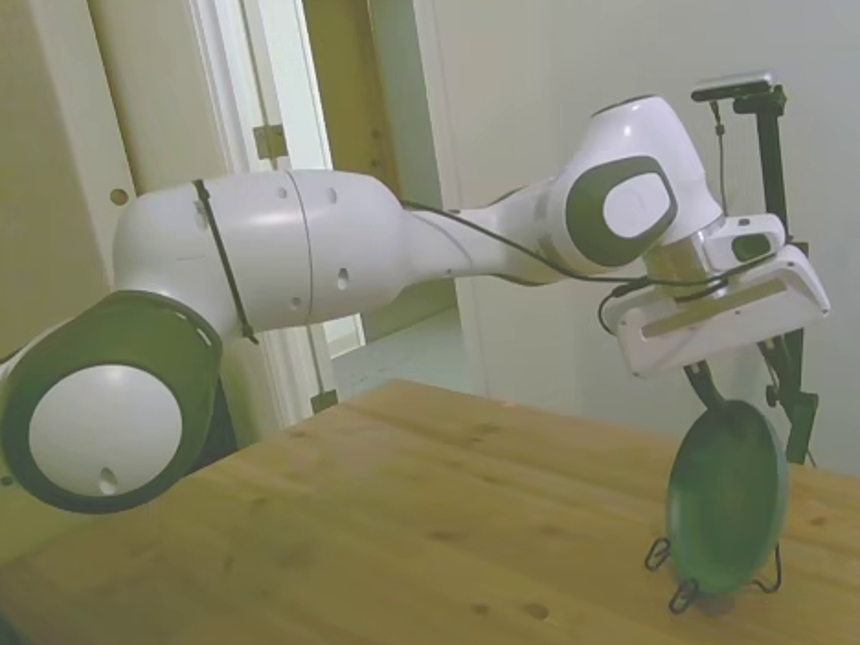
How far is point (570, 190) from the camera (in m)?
0.58
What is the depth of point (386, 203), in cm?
49.9
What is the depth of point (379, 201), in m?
0.49
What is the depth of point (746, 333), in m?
0.67
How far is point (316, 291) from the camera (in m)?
0.47
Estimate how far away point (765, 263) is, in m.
0.64
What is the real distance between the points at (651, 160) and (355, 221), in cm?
26.5
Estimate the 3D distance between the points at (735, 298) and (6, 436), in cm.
56.1
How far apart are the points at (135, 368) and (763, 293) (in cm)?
51.7
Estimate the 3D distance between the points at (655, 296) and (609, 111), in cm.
18.2
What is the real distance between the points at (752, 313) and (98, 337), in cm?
52.8
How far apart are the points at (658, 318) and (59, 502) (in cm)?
50.9
